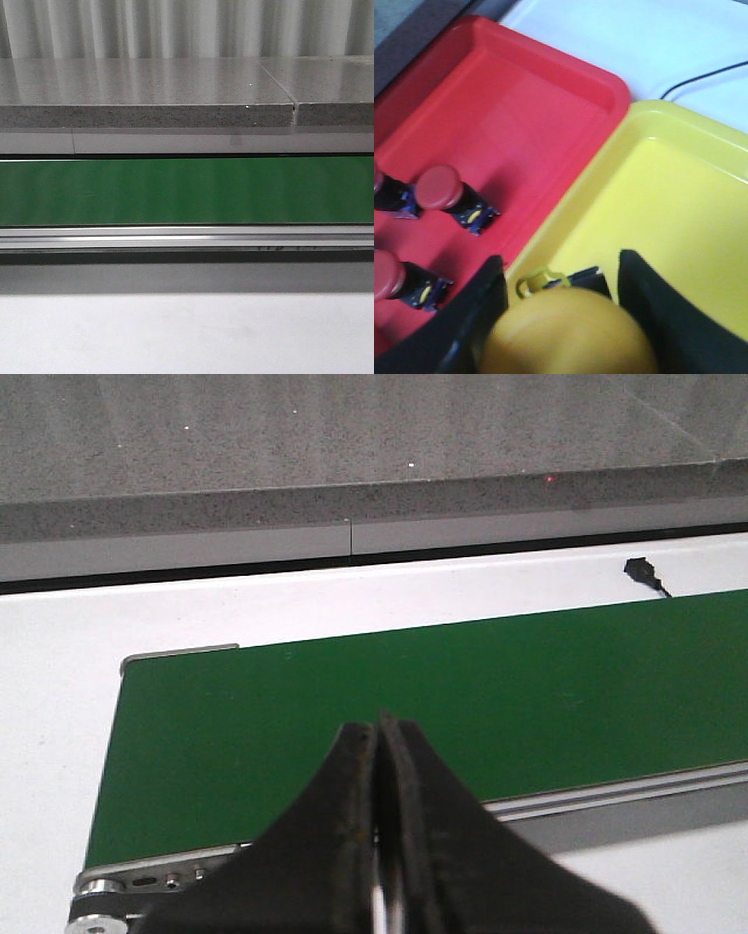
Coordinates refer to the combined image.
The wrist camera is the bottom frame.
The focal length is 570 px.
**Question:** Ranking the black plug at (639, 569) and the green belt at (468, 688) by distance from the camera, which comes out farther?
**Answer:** the black plug

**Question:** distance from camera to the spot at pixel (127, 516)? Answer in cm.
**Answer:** 53.1 cm

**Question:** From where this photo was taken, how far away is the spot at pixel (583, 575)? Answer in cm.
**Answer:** 59.3 cm

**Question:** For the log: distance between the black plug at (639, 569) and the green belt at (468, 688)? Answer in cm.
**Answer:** 30.4 cm

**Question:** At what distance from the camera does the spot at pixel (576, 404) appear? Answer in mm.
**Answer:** 650 mm

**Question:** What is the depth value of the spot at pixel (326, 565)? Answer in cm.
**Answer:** 60.5 cm

